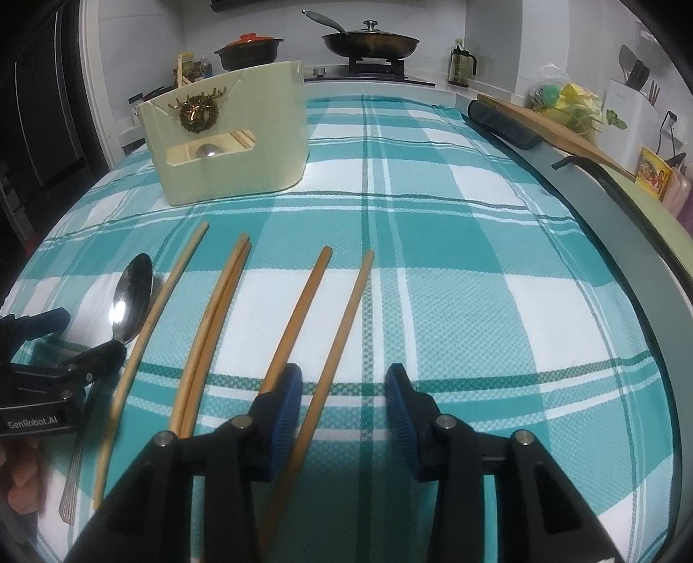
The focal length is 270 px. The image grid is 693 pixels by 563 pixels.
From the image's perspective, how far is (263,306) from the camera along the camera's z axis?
151mm

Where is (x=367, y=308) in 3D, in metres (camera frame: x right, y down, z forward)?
(0.012, 0.015, 0.149)

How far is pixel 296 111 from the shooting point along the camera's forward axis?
21.6 cm

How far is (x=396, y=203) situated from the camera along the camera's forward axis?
224 mm

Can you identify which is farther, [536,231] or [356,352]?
[536,231]

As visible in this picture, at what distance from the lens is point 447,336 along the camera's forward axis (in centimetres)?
13.6

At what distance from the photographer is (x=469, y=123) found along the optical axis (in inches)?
19.03

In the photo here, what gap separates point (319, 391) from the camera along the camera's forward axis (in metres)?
0.12

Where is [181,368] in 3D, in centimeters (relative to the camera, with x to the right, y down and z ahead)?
(-9.1, 4.6, 12.2)

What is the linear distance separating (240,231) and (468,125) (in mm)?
545

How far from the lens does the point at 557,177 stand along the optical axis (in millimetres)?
244

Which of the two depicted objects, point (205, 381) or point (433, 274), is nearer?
point (205, 381)

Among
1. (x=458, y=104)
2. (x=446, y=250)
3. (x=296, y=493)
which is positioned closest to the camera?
(x=296, y=493)

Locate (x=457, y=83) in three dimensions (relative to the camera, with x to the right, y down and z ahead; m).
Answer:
(0.454, -0.821, 0.812)

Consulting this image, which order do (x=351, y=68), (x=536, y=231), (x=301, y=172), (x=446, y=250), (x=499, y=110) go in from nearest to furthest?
1. (x=446, y=250)
2. (x=536, y=231)
3. (x=301, y=172)
4. (x=499, y=110)
5. (x=351, y=68)

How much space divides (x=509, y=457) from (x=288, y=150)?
260 millimetres

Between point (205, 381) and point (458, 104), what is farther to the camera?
point (458, 104)

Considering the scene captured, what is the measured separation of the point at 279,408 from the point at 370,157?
0.945 ft

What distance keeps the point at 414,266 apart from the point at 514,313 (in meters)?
0.07

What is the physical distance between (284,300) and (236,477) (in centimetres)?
11.2

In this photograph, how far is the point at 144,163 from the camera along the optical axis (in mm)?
385

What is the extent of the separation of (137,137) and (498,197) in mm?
961

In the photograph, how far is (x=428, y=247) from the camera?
0.18 m
